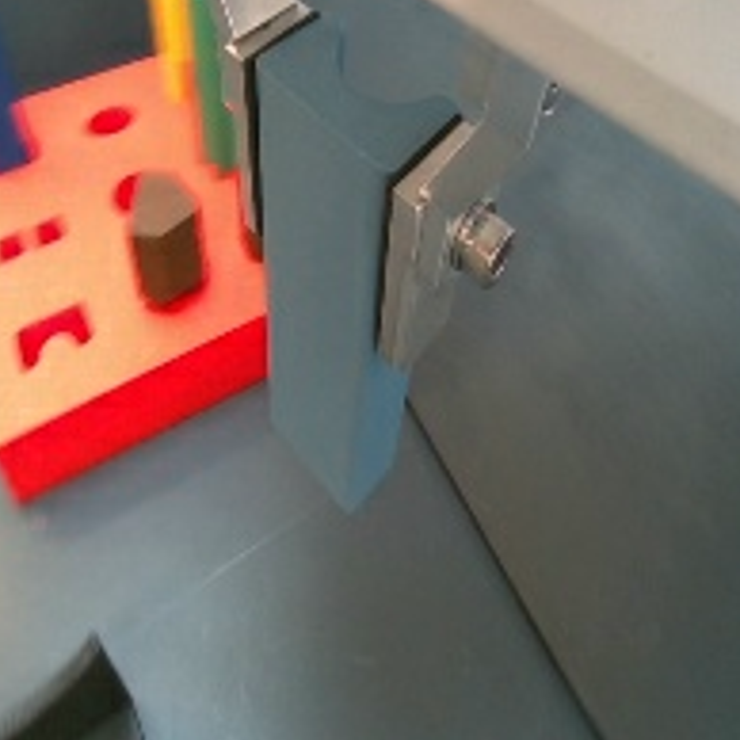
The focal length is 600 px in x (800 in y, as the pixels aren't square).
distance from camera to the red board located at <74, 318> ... 35.0 cm
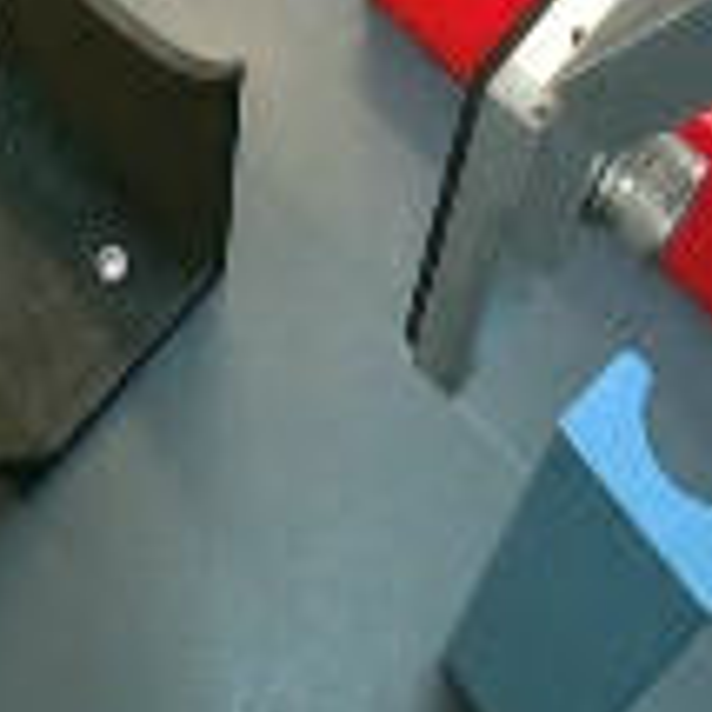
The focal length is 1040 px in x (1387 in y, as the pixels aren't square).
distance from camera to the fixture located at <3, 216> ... 32.7 cm
